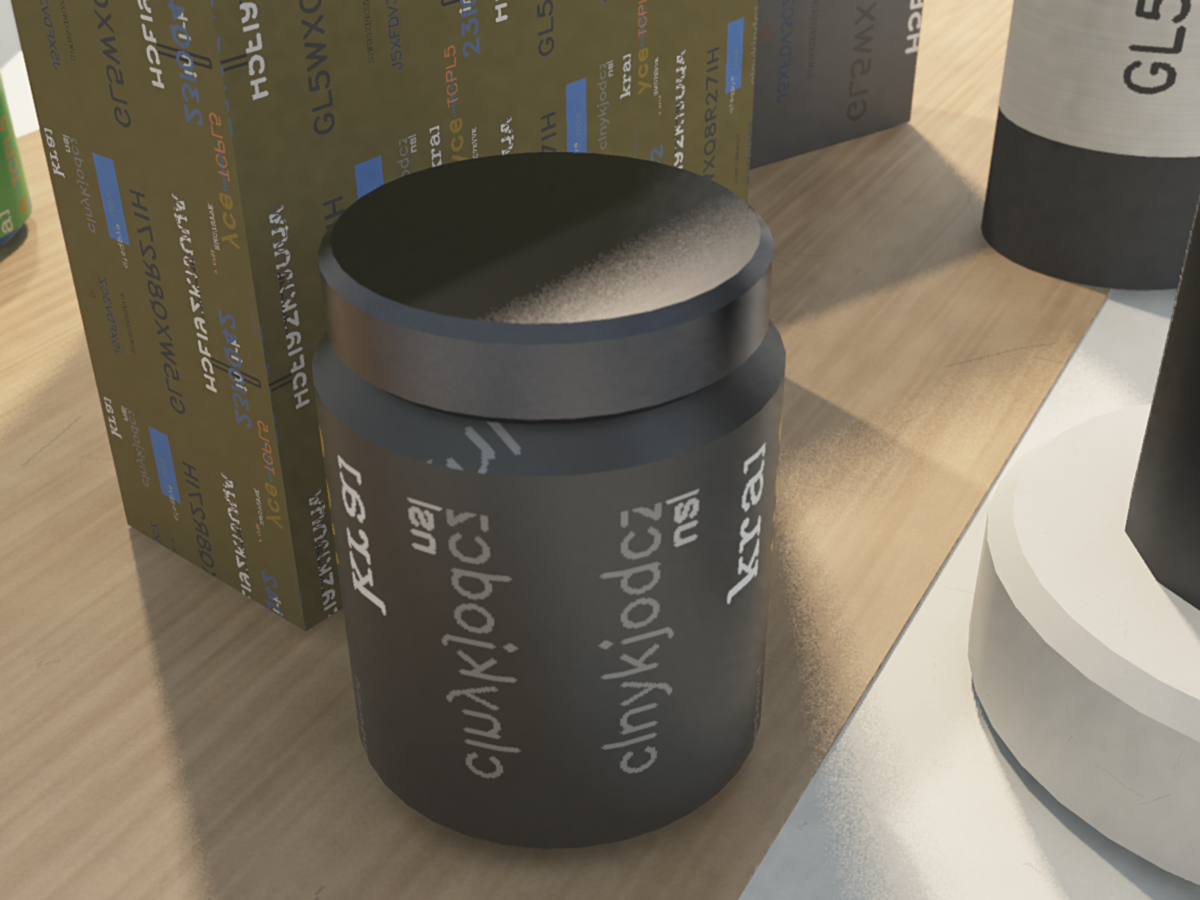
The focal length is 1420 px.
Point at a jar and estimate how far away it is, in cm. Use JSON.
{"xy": [552, 488], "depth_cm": 18.8}
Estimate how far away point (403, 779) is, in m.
0.229
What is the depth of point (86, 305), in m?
0.279
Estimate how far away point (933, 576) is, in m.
0.293
